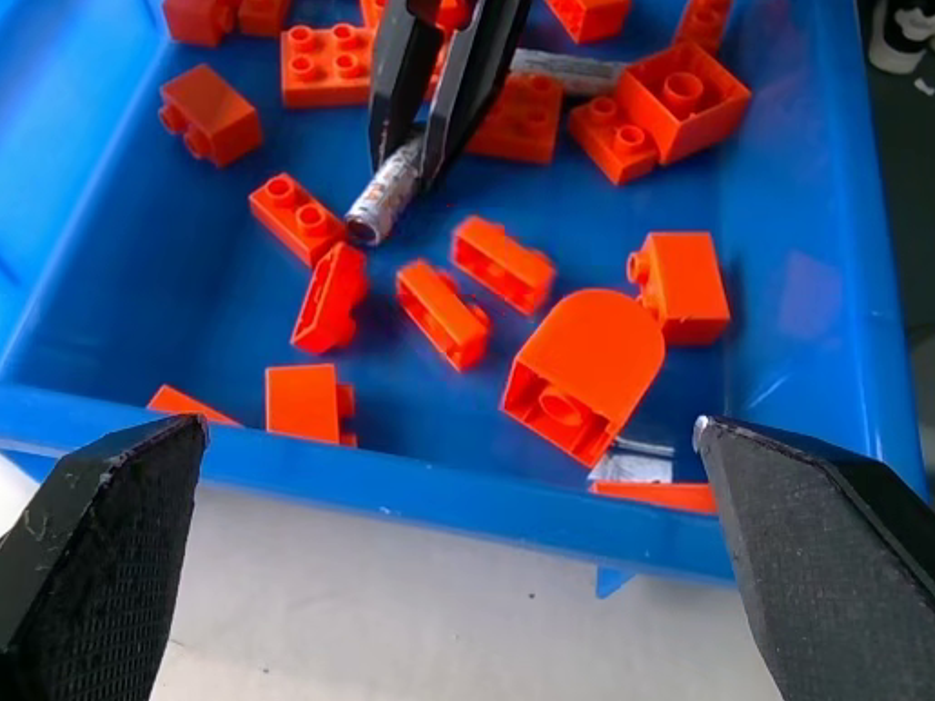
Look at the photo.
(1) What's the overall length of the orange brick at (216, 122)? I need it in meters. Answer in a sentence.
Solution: The longest side of the orange brick at (216, 122) is approximately 0.033 meters.
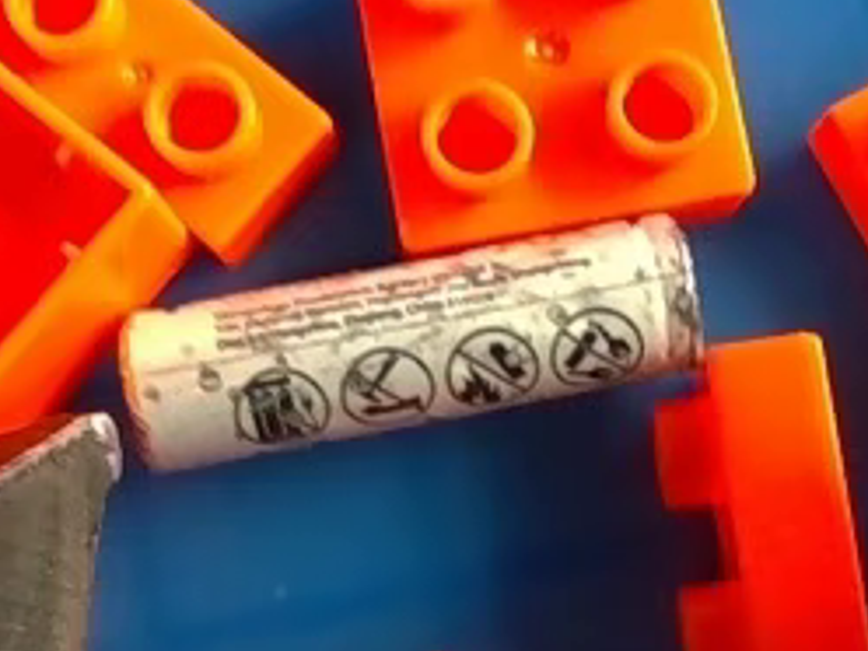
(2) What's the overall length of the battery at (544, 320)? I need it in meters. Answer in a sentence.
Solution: The longest side of the battery at (544, 320) is approximately 0.046 meters.
